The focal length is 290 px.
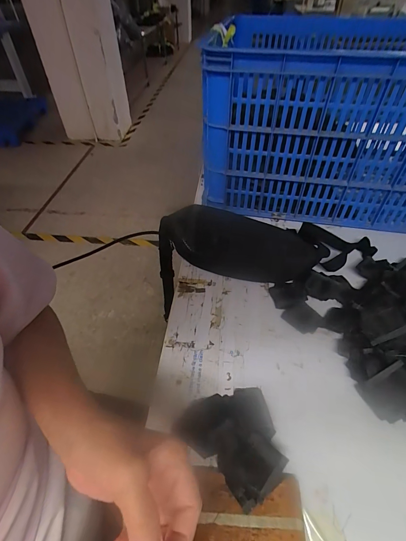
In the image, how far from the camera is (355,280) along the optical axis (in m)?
0.529

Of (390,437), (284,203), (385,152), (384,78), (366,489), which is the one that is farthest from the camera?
(284,203)

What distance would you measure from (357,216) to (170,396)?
1.740ft

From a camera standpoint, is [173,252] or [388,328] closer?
[388,328]

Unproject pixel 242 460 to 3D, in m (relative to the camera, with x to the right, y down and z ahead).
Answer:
(0.043, 0.211, 0.320)

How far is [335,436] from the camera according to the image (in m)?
0.355

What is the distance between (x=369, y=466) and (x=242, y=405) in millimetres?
155

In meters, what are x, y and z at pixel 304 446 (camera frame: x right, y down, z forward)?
(0.123, 0.211, 0.347)

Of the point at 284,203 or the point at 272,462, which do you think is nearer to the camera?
the point at 272,462

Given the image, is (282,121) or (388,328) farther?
(282,121)

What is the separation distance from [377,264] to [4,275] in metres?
0.564

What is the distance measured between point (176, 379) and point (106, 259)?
1498mm

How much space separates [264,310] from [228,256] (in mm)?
114

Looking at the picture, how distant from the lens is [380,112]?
0.469 metres

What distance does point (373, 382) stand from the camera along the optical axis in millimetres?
371

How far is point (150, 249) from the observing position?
1.845 m

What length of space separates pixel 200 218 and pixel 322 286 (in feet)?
0.809

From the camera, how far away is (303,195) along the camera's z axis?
61.0 centimetres

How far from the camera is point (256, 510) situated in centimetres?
29.8

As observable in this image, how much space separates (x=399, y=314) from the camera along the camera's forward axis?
1.270 feet

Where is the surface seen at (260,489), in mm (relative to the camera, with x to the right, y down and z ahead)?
(59, 227, 299)

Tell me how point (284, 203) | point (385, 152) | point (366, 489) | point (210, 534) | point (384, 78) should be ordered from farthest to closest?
1. point (284, 203)
2. point (385, 152)
3. point (384, 78)
4. point (366, 489)
5. point (210, 534)

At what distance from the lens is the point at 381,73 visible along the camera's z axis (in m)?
0.430
